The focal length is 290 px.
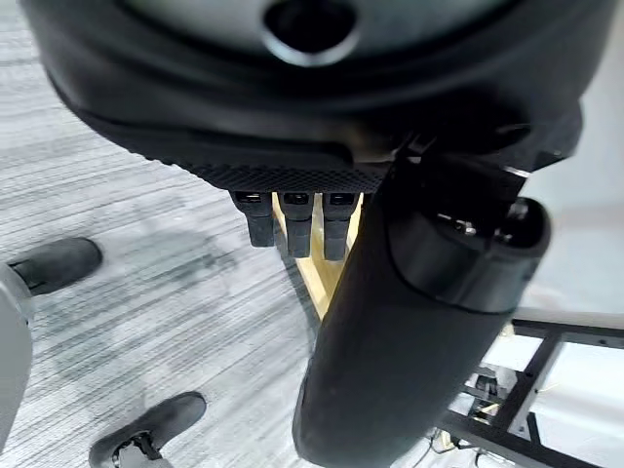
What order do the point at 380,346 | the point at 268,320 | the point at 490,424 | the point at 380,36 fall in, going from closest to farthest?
the point at 380,36 < the point at 380,346 < the point at 490,424 < the point at 268,320

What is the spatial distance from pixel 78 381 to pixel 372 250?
0.63 m

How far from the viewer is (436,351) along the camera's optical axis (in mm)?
58

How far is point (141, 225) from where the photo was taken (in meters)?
0.52

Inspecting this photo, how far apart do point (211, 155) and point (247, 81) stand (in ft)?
0.06

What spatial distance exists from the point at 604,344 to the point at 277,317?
0.58 metres

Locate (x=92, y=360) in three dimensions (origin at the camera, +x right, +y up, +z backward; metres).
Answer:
(-0.385, -0.189, -0.487)

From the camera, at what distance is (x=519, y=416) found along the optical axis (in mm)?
419

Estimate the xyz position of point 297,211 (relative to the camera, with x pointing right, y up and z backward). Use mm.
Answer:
(-14, 17, -149)

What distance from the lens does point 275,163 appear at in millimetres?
61

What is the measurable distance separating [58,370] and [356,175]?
0.62 meters

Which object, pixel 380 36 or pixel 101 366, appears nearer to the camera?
pixel 380 36

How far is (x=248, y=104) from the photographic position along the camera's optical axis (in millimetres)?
48

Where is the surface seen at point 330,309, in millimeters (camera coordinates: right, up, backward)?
(1, -15, -71)

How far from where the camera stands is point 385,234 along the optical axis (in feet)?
0.18

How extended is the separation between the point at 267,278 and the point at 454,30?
0.64 meters

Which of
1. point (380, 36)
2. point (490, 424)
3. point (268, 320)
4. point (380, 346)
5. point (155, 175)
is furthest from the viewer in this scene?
point (268, 320)

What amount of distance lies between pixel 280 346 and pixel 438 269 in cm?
67.3

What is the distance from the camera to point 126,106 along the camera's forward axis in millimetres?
49

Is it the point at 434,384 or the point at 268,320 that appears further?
the point at 268,320

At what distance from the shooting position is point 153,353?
21.04 inches

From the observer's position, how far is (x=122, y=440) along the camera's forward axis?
487mm

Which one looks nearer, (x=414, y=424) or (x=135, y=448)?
(x=414, y=424)
